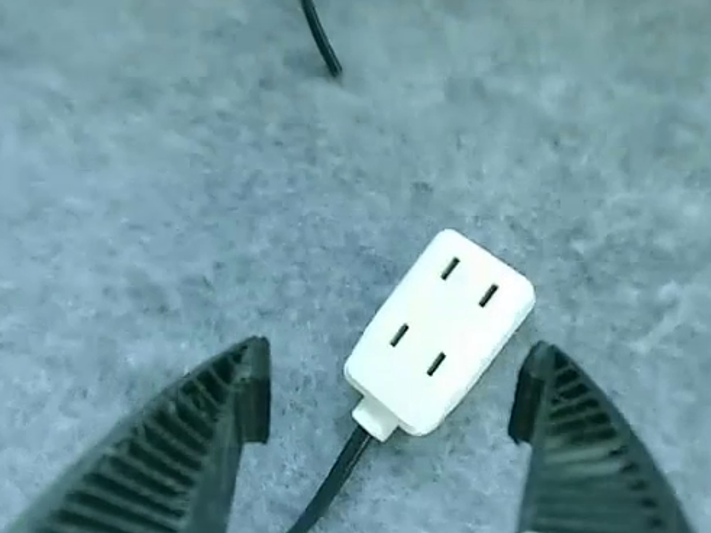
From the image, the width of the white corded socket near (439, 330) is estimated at 30 mm.
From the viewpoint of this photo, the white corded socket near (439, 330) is 166 mm away.
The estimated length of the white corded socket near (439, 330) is 56 mm.
